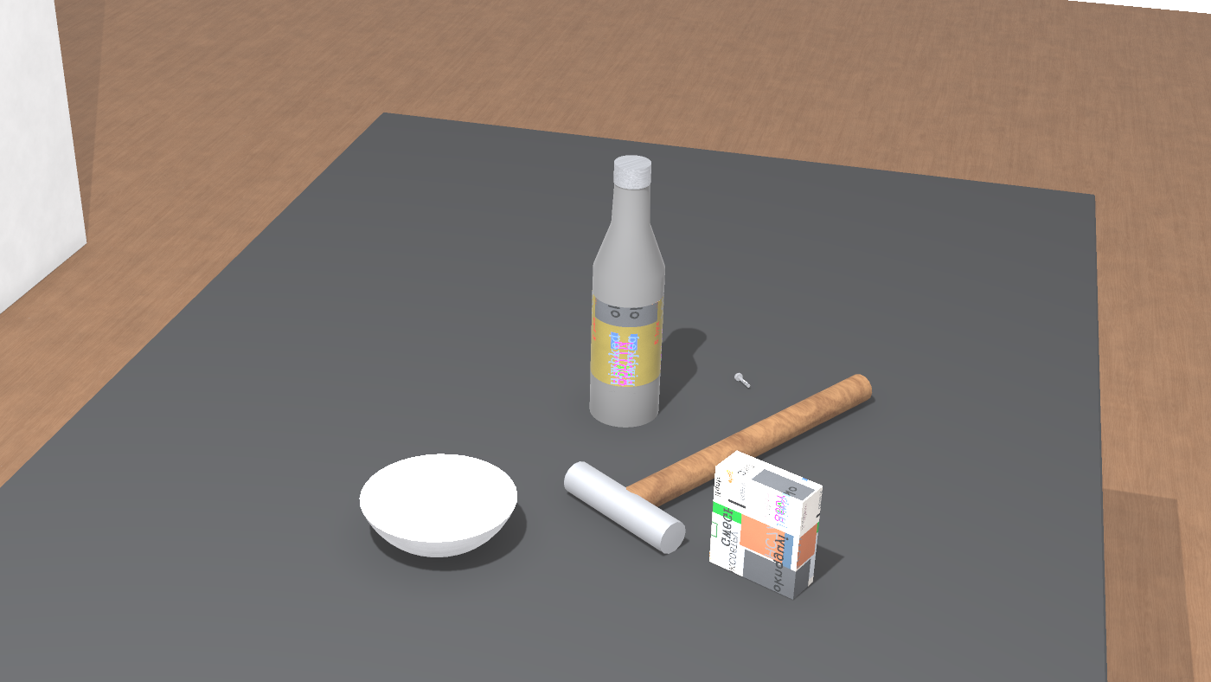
**Question:** What's the depth to the bottle @ (627, 305)? Report lengths in feet. Answer in JSON.
**Answer:** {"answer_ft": 4.5}

**Question:** Does the gap between the lens and the spot at (171, 51) exceed 7 ft? Answer in JSON.
**Answer:** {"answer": true}

**Question:** please estimate depth for the box @ (765, 524)
Report lengths in feet. Answer in JSON.
**Answer:** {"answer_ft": 4.0}

**Question:** How far away does the bowl @ (438, 504) sit from the point where this was shot? Report lengths in feet. Answer in JSON.
**Answer:** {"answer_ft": 4.3}

**Question:** From the camera, how far is the hammer @ (701, 465)? Report lengths in feet. Answer in JSON.
**Answer:** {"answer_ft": 4.4}

**Question:** Is the spot at (777, 641) more in the foreground than the spot at (298, 20)? Answer in JSON.
**Answer:** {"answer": true}

